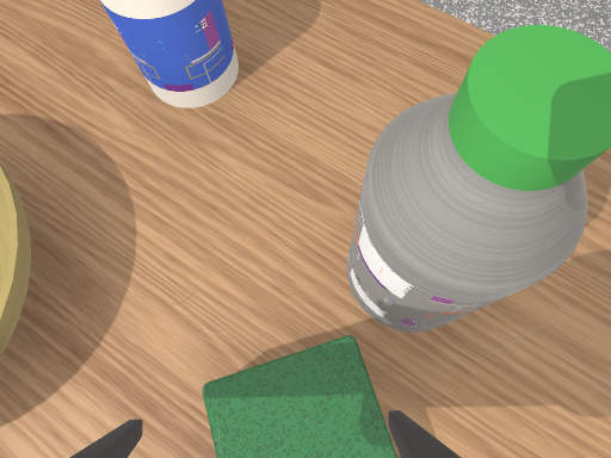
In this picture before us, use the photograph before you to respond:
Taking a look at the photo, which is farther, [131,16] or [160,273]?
[160,273]

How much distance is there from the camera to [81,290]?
0.21 m

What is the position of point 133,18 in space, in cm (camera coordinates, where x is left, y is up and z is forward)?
(7.4, 9.1, 18.6)

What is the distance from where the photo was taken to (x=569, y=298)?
0.666 feet

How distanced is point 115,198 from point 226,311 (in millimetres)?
87

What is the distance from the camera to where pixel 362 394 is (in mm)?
166

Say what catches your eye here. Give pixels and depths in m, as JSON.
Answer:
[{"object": "bottle", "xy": [482, 181], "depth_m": 0.092}]

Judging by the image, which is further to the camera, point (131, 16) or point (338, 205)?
point (338, 205)

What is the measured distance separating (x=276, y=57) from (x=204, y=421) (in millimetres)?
199

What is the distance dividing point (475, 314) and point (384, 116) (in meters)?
0.12

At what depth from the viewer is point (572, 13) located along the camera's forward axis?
127.5 centimetres

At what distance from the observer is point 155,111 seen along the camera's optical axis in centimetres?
24.6

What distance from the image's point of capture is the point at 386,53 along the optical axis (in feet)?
0.83

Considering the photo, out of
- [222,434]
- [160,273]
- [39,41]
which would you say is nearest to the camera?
[222,434]

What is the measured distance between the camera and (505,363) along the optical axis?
7.66 inches

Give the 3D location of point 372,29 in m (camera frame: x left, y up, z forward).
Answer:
(-0.041, 0.120, 0.260)

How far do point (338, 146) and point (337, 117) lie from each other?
1.8 centimetres

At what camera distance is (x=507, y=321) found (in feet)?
0.66
